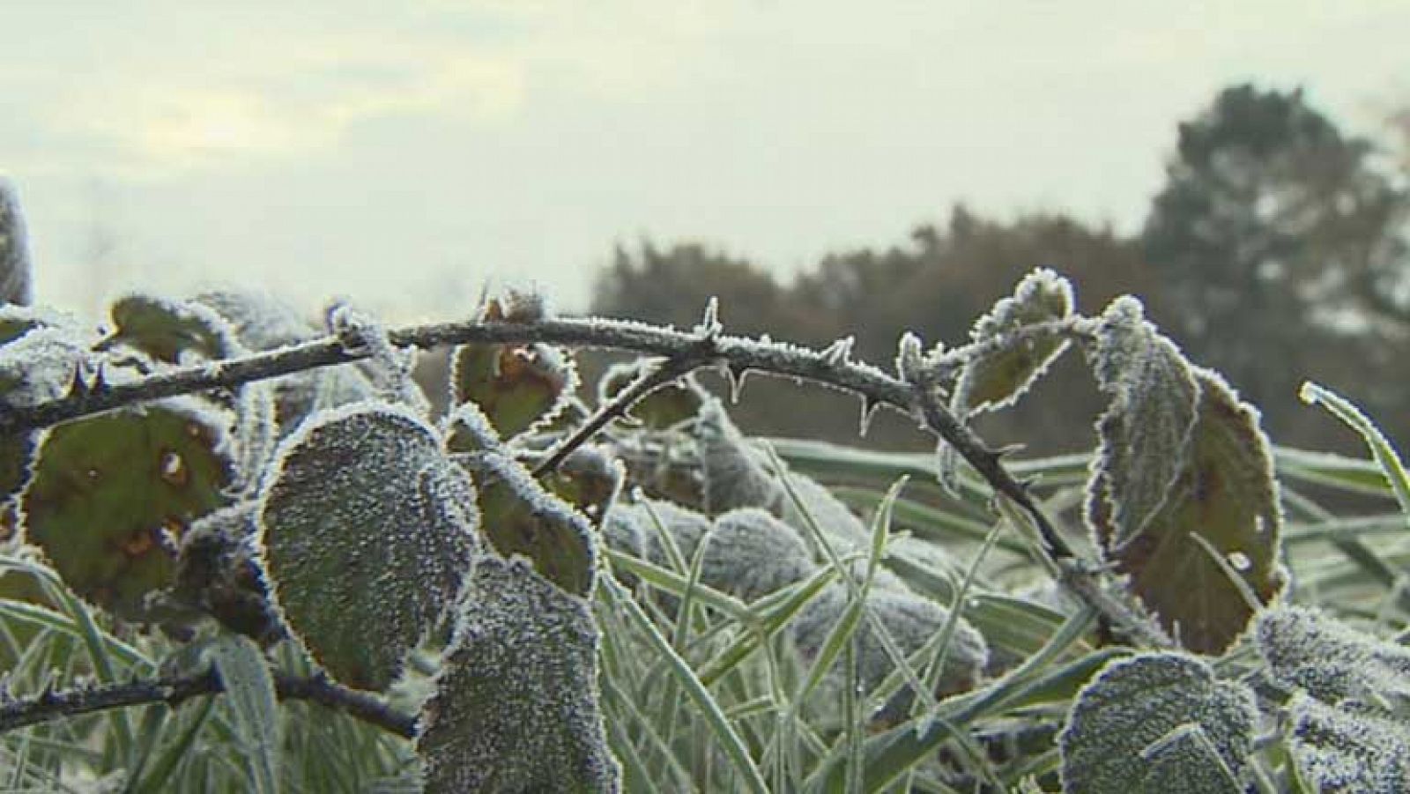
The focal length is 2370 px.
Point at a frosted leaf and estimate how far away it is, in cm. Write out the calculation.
Location: (1182, 488)
Edges: (1128, 302), (1227, 646)
Apparent size = √((1227 − 1128)² + (646 − 302)²) = 358 px
Actual size ≈ 6.3 cm
Distance from the camera = focal length × actual size / apparent size = 2370 × 6.3 / 358 = 41.7 cm
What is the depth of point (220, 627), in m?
0.406
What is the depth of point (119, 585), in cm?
41.1
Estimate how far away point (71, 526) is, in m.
0.403
